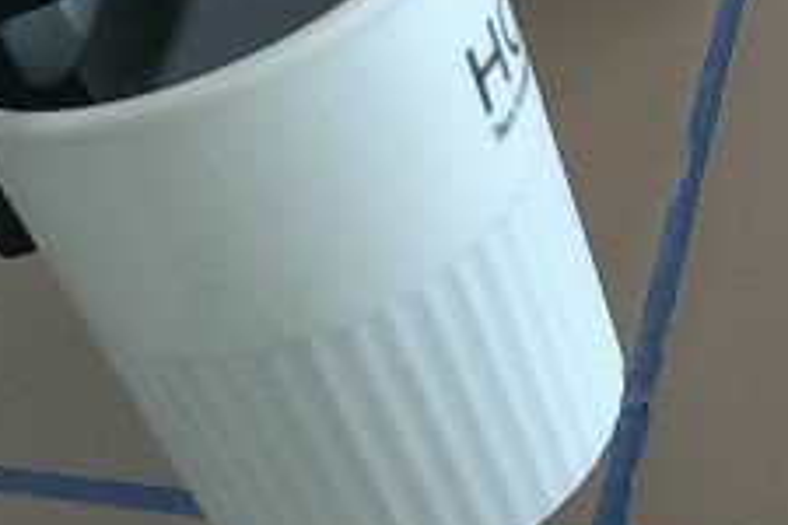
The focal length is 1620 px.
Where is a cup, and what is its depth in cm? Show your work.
Position in the image: (295, 201)
Edges: (106, 353), (534, 80)
Apparent span = √((534 − 106)² + (353 − 80)²) = 508 px
Real span ≈ 8.6 cm
Distance from the camera = focal length × real span ÷ apparent span = 1620 × 8.6 ÷ 508 = 27.4 cm
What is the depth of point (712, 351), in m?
0.522
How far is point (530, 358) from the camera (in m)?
0.284
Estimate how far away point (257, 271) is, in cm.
25.6
